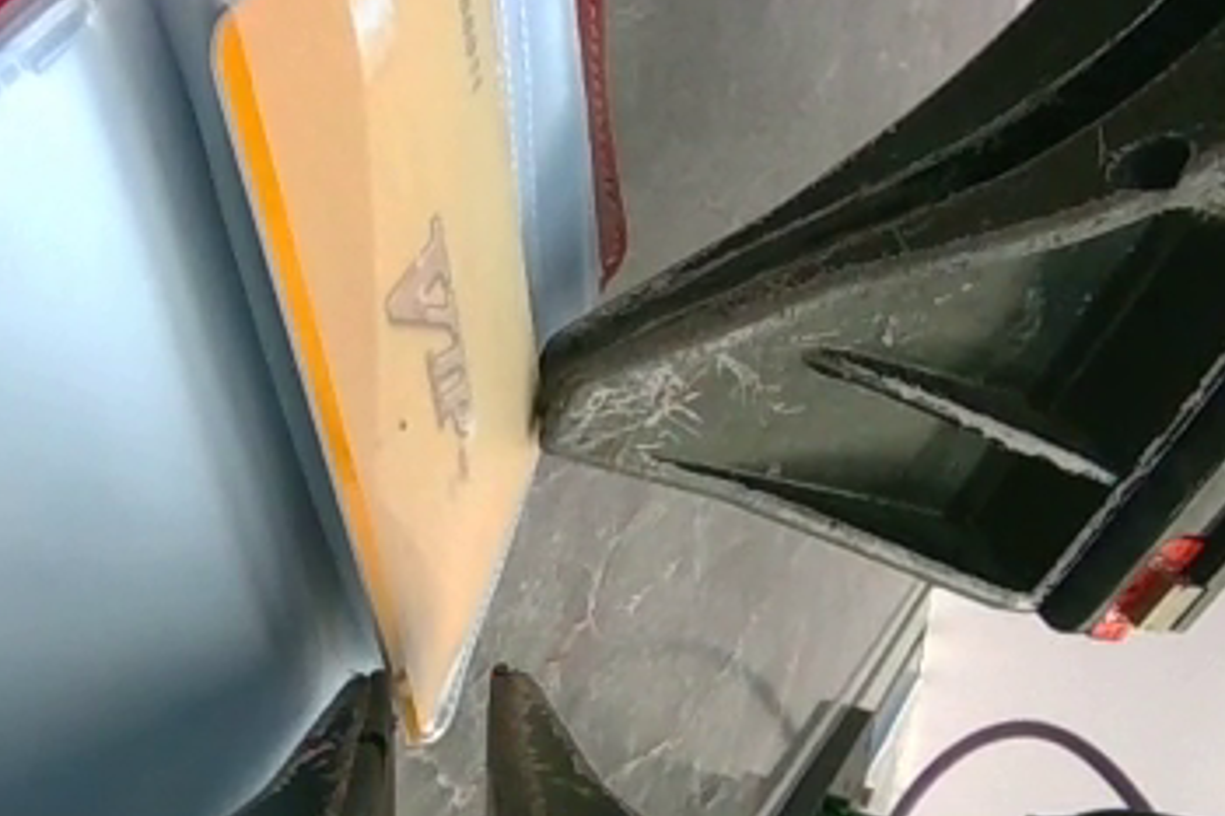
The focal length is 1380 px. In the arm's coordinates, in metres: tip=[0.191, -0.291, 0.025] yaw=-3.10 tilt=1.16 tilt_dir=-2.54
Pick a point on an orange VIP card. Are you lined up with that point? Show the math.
Orange VIP card: pixel (358, 68)
Spot straight below the gripper: (349, 697)
Gap right in the picture ≈ -0.007 m
Gap up in the picture ≈ 0.067 m
Picture right, in the arm's axes = (cos(yaw), sin(yaw)) = (cos(-3.10), sin(-3.10)) = (-0.999, -0.042)
Picture up, in the arm's axes = (-sin(yaw), cos(yaw)) = (0.042, -0.999)
Move = gap right · picture right + gap up · picture up = -0.007 · (-0.999, -0.042) + 0.067 · (0.042, -0.999) = (0.010, -0.067) m
New position = tip + move = (0.191, -0.291) + (0.010, -0.067) = (0.201, -0.358) m
Distance to move = √(0.010² + (-0.067)²) = 0.068 m
Lined up (within 0.02 m)? 0.068 ≥ 0.02, so no
